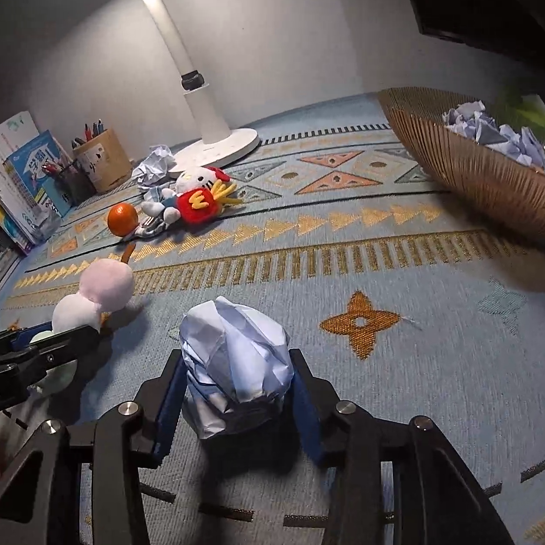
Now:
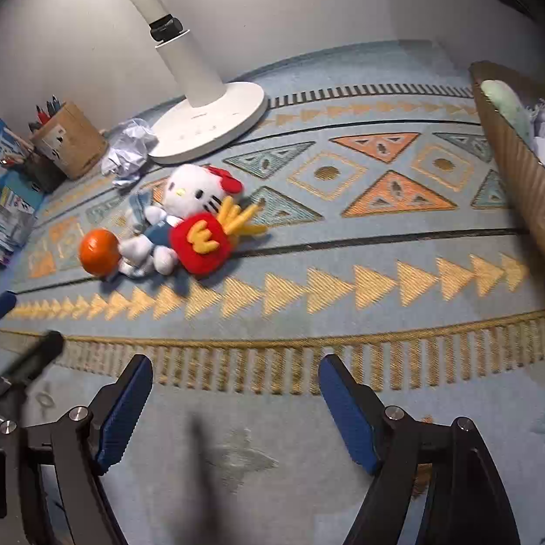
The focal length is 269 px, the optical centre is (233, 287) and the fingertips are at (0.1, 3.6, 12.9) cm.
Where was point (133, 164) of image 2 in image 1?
[156, 175]
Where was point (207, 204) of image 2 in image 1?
[204, 185]
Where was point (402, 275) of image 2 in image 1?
[333, 217]
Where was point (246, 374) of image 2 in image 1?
[215, 276]
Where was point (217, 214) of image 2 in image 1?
[210, 189]
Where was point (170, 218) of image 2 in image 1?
[179, 194]
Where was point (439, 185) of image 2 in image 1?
[370, 174]
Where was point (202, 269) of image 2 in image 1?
[195, 220]
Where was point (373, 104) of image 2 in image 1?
[334, 138]
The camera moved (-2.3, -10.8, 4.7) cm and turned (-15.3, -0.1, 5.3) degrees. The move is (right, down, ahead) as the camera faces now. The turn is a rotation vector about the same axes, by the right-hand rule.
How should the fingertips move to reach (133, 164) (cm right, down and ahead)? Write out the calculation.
Same point in image 1: (156, 175)
Lens distortion: noticeable, but triangulation still works here
Corrected for the turn = (156, 175) rotated by (15.3, 0.1, -5.3) degrees = (128, 87)
Disparity in y = 87 - 164 = -77 px
Pixels from centre = 87 - 287 = -200 px
Depth = (focal length * move down - pixels from centre * move ahead) / disparity = (269 * (-10.8) - (-200) * 4.7) / (-77) = (-2905.2 - (-940)) / (-77) = -1965.2 / (-77) = 25.5 cm
Right of the camera ≈ -10.8 cm
Down from the camera ≈ -13.4 cm
From the fingertips = (right, down, depth) - fingertips = (-10.8, -13.4, 25.5) - (0.1, 3.6, 12.9) = (-10.9, -17.0, 12.6) cm
Would the fingertips close on that exact spot? no
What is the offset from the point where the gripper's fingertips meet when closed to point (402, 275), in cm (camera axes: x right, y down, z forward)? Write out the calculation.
Same point in image 1: (333, 217)
Lens distortion: noticeable, but triangulation still works here
Corrected for the turn = (333, 217) rotated by (15.3, 0.1, -5.3) degrees = (334, 122)
Disparity in y = 122 - 275 = -153 px
Pixels from centre = 122 - 287 = -165 px
Depth = (focal length * move down - pixels from centre * move ahead) / disparity = (269 * (-10.8) - (-165) * 4.7) / (-153) = (-2905.2 - (-775.5)) / (-153) = -2129.7 / (-153) = 13.9 cm
Right of the camera ≈ 10.2 cm
Down from the camera ≈ -0.8 cm
From the fingertips = (right, down, depth) - fingertips = (10.2, -0.8, 13.9) - (0.1, 3.6, 12.9) = (10.1, -4.4, 1.0) cm
Would the fingertips close on that exact spot? no
